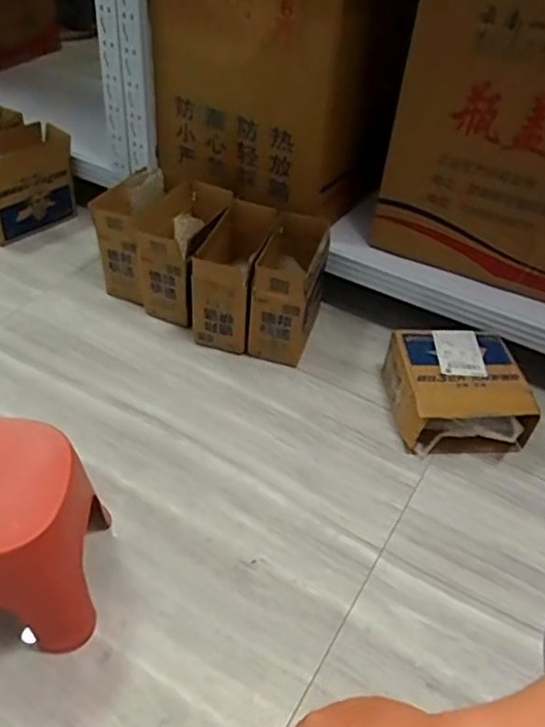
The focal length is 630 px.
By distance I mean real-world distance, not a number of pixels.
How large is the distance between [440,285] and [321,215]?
0.864ft

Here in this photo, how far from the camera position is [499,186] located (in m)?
1.07

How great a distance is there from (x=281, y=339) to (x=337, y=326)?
20.5 cm

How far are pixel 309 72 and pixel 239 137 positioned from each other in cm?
19.6

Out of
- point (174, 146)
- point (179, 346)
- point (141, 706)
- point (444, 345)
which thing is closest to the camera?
point (141, 706)

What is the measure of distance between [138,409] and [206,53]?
0.67 metres

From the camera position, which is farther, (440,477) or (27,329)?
(27,329)

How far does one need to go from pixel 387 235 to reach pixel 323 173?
0.17 metres

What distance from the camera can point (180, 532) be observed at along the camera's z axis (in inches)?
34.99

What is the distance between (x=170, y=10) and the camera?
1161 millimetres

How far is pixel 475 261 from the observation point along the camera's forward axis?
1161mm

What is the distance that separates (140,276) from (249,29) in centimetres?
48.3

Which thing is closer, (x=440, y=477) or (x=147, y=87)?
(x=440, y=477)

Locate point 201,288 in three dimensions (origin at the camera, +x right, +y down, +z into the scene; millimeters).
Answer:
(-125, -131, 1117)

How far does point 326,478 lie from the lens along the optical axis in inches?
39.07

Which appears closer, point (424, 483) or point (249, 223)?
point (424, 483)

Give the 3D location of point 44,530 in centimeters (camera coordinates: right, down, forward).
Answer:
(-23.8, 17.5, 66.6)

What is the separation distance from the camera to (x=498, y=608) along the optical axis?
2.741ft

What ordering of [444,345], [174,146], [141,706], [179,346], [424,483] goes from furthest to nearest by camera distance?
1. [174,146]
2. [179,346]
3. [444,345]
4. [424,483]
5. [141,706]

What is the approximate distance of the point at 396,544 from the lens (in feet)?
2.97

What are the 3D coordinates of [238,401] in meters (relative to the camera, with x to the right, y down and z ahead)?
(-0.059, 0.065, 1.102)

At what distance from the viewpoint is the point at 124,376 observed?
1.12 metres

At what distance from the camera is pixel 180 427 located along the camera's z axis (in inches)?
41.17
